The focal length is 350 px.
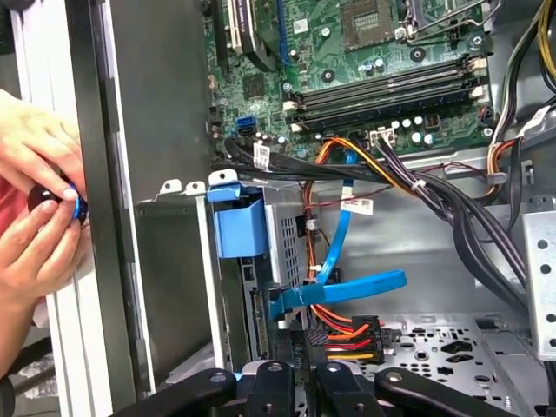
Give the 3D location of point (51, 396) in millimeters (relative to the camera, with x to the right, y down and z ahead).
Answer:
(-998, 820, 1517)

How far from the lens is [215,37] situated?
13.20 inches

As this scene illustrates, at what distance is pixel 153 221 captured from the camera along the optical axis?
237 mm

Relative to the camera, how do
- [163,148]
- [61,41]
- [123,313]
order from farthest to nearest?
[61,41]
[163,148]
[123,313]

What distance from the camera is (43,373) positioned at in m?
1.222

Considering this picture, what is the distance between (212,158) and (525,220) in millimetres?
260

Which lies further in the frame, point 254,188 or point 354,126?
point 354,126

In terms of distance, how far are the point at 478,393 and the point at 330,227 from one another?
0.567 feet

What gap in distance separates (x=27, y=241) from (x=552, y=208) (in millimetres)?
460

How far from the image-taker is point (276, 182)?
28.2 centimetres

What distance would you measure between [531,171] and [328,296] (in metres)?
0.157

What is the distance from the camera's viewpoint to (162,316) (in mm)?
229

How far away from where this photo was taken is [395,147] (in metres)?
0.292

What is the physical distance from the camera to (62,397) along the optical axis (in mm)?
455

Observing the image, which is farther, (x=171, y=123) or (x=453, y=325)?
(x=453, y=325)

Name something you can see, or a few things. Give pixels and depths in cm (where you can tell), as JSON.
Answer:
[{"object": "flat blue cable", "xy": [347, 289]}, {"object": "disk", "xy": [242, 233], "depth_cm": 18.6}]

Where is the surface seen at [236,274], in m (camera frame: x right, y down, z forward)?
(-0.022, 0.034, 0.193)

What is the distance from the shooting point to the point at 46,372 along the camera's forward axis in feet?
4.006
